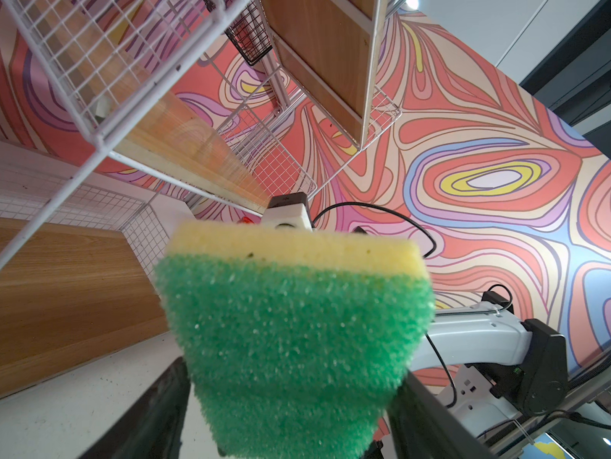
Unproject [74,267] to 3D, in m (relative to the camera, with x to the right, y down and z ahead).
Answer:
(-0.299, 0.046, 0.307)

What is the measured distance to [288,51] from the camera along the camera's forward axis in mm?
355

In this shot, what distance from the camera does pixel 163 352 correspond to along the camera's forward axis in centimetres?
35.9

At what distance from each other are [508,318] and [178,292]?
0.443 meters

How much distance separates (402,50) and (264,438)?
3.047 feet

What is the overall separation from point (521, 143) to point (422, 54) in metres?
0.347

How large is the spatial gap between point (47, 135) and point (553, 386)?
87.1cm

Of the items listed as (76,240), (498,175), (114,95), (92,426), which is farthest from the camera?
(498,175)

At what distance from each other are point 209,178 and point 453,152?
73.9 cm

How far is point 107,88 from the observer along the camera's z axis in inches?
4.23

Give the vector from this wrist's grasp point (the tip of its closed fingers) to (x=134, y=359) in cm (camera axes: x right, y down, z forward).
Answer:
(-21.3, 10.7, 21.7)

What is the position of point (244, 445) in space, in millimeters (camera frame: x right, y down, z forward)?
(-27, 86, 108)

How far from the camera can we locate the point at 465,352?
0.346 metres

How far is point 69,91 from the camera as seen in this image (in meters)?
0.108

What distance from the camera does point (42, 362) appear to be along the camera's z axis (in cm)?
22.1

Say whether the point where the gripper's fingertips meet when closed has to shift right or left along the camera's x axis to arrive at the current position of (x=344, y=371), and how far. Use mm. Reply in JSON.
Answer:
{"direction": "right", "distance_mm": 18}

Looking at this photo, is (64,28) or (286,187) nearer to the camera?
(64,28)

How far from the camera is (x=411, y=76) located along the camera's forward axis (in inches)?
30.02

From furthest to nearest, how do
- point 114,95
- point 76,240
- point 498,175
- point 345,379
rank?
point 498,175 > point 76,240 > point 114,95 > point 345,379

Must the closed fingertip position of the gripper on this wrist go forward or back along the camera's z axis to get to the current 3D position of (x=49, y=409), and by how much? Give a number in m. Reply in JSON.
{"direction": "forward", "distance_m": 0.119}

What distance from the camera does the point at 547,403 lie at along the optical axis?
0.375 m

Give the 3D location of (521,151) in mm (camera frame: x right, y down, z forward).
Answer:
(549, -187, 701)

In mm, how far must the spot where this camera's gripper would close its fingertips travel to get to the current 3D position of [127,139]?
115

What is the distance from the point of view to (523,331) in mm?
352

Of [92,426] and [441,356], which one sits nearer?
[92,426]

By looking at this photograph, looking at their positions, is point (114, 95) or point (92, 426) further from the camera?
point (92, 426)

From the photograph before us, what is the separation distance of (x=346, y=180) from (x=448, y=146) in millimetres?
282
